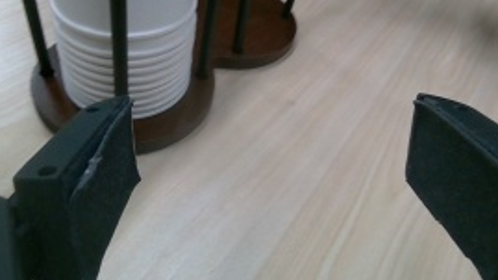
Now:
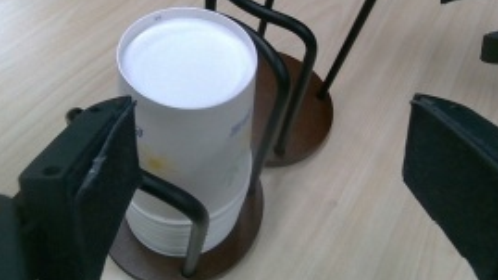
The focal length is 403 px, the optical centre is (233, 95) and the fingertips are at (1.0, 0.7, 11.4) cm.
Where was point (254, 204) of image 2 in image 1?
[204, 88]
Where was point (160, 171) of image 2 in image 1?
out of view
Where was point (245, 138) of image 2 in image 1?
out of view
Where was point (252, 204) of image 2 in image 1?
[202, 87]
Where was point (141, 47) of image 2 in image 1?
out of view
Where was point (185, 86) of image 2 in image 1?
out of view
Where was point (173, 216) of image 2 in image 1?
[93, 21]
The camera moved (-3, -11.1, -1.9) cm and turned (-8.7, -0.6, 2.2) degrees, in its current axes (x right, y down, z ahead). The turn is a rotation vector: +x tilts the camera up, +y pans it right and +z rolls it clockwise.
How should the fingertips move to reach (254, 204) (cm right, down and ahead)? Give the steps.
Match in image 1: (204, 88)
Lens distortion: small
Without the rotation = (204, 88) rotated by (8.7, 0.6, -2.2) degrees = (206, 27)
Parallax in y = 27 - 204 = -177 px
Pixels from centre = 27 - 95 = -68 px
Depth = (focal length * move down - pixels from centre * move ahead) / parallax = (403 * (-11.1) - (-68) * (-1.9)) / (-177) = (-4473.3 - 129.2) / (-177) = -4602.5 / (-177) = 26.0 cm
Right of the camera = (x - centre x) * depth / focal length = (254 - 233) * 26.0 / 403 = 1.4 cm
Down from the camera = (y - centre y) * depth / focal length = (204 - 95) * 26.0 / 403 = 7.0 cm
From the fingertips = (right, down, depth) - fingertips = (1.4, 7.0, 26.0) - (1.0, 0.7, 11.4) = (0.4, 6.3, 14.6) cm
Would the fingertips close on that exact spot? no
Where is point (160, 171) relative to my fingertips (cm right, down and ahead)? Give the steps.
Match in image 1: out of view, so can't triangulate
Estimated depth ~ 16.6 cm
Right of the camera = (x - centre x) * depth / focal length = (160 - 233) * 16.6 / 403 = -3.0 cm
Down from the camera = (y - centre y) * depth / focal length = (171 - 95) * 16.6 / 403 = 3.1 cm
From the fingertips = (right, down, depth) - fingertips = (-3.0, 3.1, 16.6) - (1.0, 0.7, 11.4) = (-4.0, 2.4, 5.2) cm
Would the fingertips close on that exact spot? no
